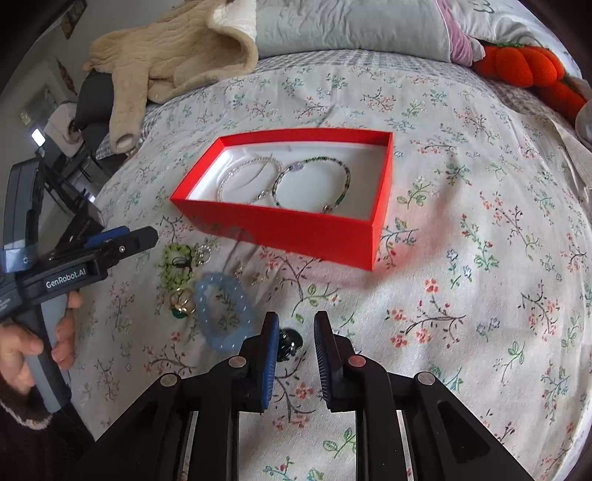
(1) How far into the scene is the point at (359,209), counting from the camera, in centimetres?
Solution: I'd estimate 13.6 cm.
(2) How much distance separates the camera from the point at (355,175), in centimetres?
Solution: Its depth is about 15.1 cm.
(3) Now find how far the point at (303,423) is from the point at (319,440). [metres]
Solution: That's roughly 0.015 m.
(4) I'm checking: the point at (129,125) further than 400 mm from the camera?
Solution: Yep.
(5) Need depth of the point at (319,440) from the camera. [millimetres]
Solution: About 106 mm from the camera.
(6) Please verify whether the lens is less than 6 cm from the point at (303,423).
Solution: Nope.
